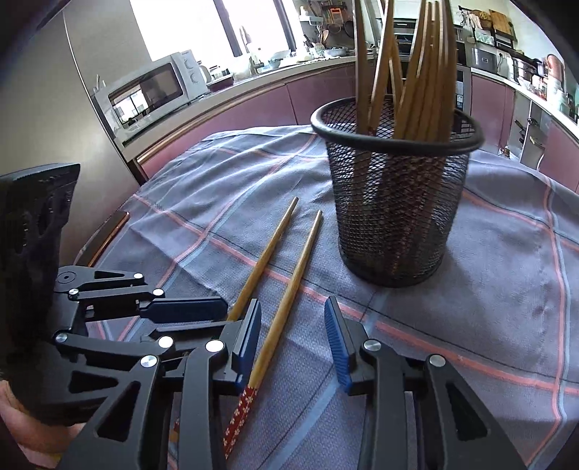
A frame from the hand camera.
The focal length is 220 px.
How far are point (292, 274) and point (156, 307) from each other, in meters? 0.10
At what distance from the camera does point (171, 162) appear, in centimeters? 39
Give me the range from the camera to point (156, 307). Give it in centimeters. 12
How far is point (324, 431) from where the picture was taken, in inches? 3
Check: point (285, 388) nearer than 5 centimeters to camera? No.
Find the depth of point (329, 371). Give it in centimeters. 11
